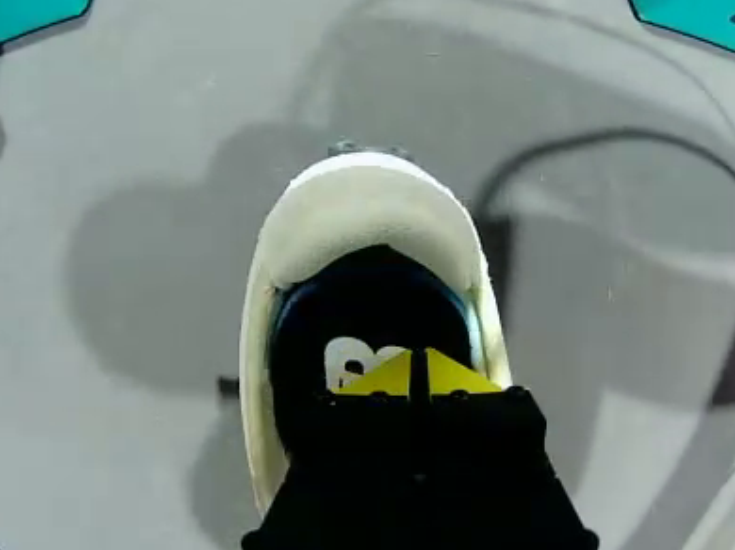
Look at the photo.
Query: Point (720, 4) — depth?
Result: 152 mm, roughly.
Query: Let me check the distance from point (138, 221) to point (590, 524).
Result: It's about 331 mm.
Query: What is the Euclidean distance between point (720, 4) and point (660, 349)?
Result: About 260 mm.
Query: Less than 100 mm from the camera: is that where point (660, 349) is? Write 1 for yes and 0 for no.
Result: 0
